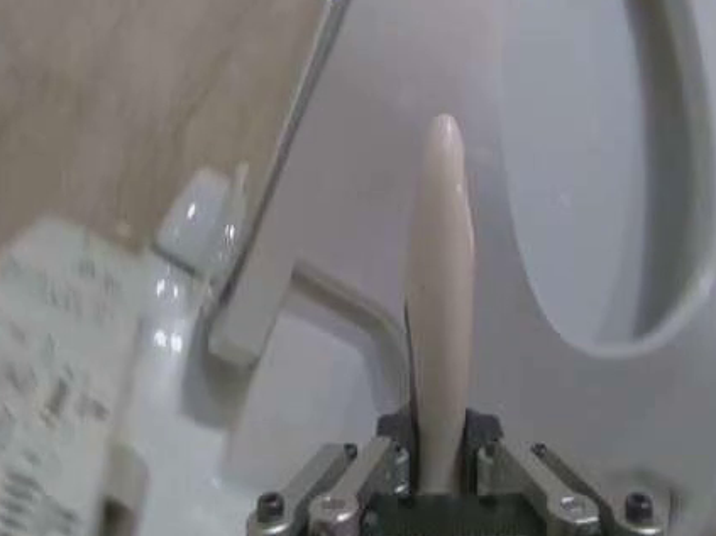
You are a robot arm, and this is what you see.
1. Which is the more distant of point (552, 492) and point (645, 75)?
Point (645, 75)
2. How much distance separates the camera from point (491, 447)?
153 millimetres
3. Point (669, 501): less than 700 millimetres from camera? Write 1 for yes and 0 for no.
1
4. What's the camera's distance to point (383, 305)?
308 millimetres
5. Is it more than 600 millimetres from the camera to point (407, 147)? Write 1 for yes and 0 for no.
0
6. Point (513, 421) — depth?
336 millimetres
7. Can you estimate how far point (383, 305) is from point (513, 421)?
104 millimetres
